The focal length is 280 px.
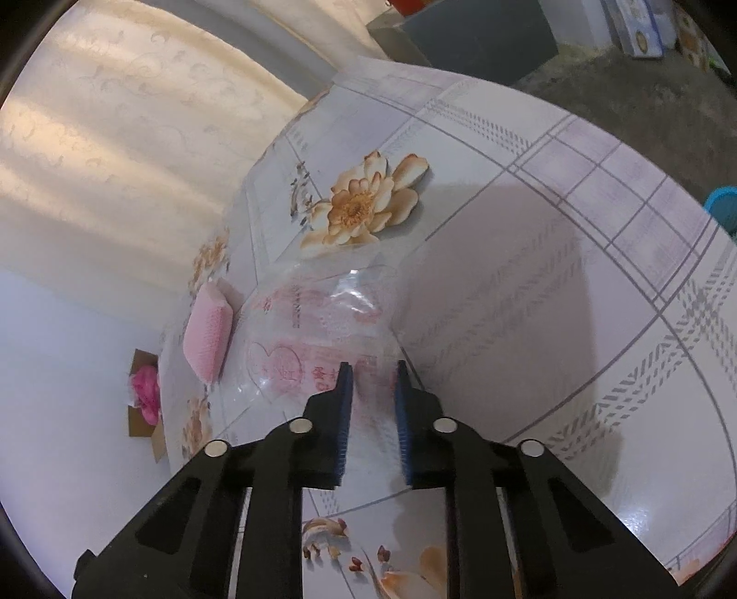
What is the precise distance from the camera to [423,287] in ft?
0.434

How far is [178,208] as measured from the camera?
31.25 inches

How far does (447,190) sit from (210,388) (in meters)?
0.288

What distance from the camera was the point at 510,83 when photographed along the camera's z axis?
2.151 ft

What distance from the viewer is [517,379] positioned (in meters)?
0.094

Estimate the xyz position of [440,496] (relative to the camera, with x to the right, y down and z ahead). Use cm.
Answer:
(2.6, 8.0, 9.5)

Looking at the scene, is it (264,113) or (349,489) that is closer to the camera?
(349,489)

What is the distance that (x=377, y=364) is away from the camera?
0.424 feet

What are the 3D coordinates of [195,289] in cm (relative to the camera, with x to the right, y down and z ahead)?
(-28.4, -2.1, 37.9)

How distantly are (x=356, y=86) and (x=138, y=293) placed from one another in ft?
4.039

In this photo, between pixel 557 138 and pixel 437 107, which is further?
pixel 437 107

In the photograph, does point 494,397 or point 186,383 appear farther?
point 186,383

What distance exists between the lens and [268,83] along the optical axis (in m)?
0.627

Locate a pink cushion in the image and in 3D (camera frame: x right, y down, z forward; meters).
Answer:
[207,338], at (-0.157, 0.033, 0.228)

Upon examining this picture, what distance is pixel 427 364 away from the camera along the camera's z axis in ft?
0.392

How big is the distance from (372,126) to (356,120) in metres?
0.032

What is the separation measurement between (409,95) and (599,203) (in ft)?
0.584

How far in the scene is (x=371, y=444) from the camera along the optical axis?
12.4 centimetres
